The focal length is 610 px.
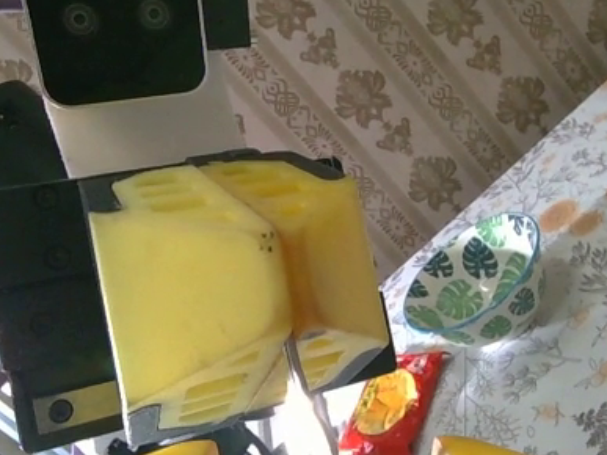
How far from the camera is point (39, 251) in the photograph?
15.0 centimetres

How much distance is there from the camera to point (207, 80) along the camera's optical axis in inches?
6.52

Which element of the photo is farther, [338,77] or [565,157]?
[338,77]

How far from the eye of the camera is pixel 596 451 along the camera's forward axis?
329 mm

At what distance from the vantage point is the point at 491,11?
705 mm

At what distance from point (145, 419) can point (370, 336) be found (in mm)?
41

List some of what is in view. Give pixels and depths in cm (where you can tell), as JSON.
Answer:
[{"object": "red packet", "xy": [385, 408], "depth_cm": 47.5}, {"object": "leaf-patterned bowl", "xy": [487, 273], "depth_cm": 50.3}, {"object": "key", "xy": [314, 444]}]

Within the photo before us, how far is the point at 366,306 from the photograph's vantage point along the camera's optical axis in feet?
0.350

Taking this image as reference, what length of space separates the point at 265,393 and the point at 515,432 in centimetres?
31.8

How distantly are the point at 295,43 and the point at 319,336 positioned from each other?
2.100 feet

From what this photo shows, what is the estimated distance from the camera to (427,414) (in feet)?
1.502

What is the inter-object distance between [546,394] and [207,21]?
331 mm

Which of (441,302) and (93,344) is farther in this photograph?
(441,302)

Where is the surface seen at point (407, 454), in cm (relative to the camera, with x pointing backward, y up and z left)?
(-43.5, -16.3, -7.4)

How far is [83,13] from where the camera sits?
151 mm

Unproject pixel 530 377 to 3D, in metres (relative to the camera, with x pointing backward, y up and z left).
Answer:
(-0.408, -0.101, -0.154)

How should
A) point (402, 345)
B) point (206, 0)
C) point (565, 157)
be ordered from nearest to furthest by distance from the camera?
point (206, 0) → point (402, 345) → point (565, 157)

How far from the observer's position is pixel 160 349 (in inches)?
3.78
